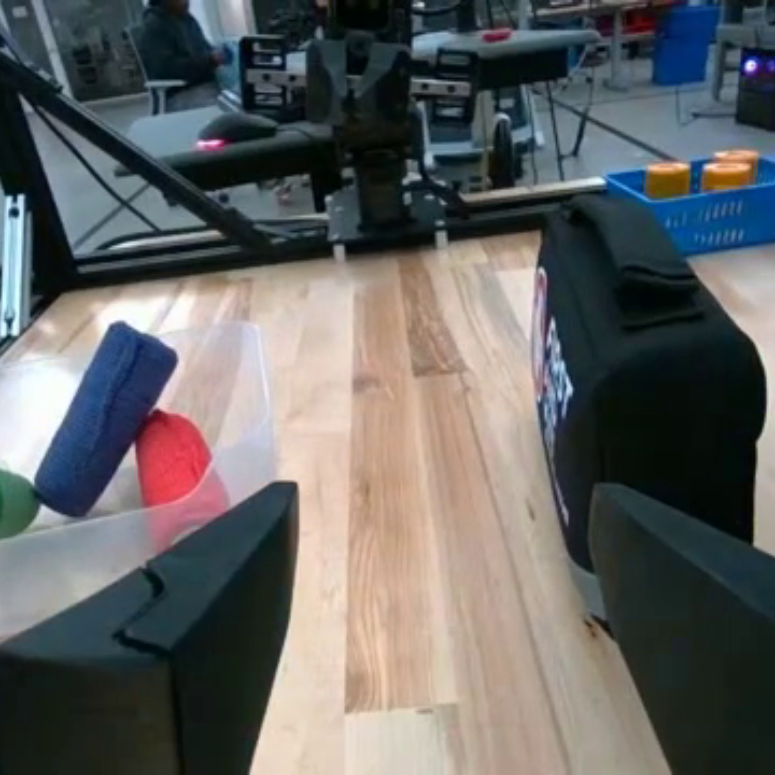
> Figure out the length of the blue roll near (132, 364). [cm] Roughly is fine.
10 cm
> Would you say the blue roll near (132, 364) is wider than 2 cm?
yes
